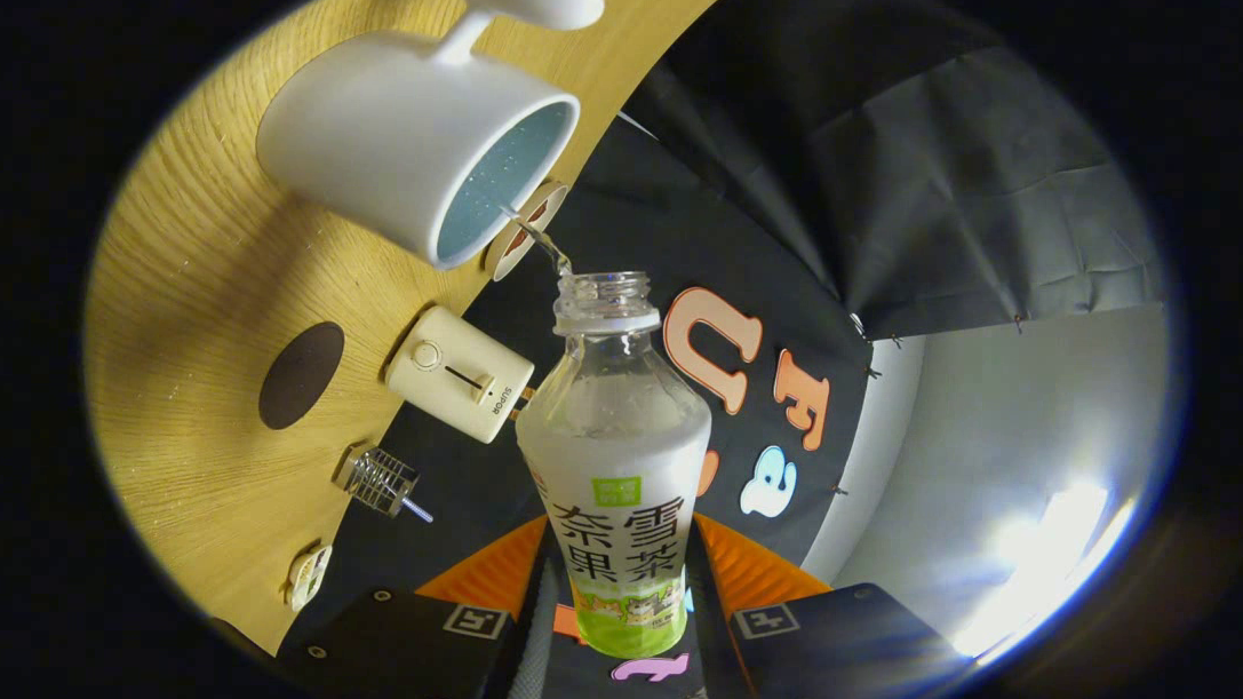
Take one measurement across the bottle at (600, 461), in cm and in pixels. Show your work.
True size ≈ 4.8 cm
Opposite edges: (521, 451), (700, 474)
Size in the image = sqrt((700 - 521)^2 + (474 - 451)^2) = 180 px
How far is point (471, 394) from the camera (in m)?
0.38
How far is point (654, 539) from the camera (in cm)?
10.0
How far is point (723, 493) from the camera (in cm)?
86.6
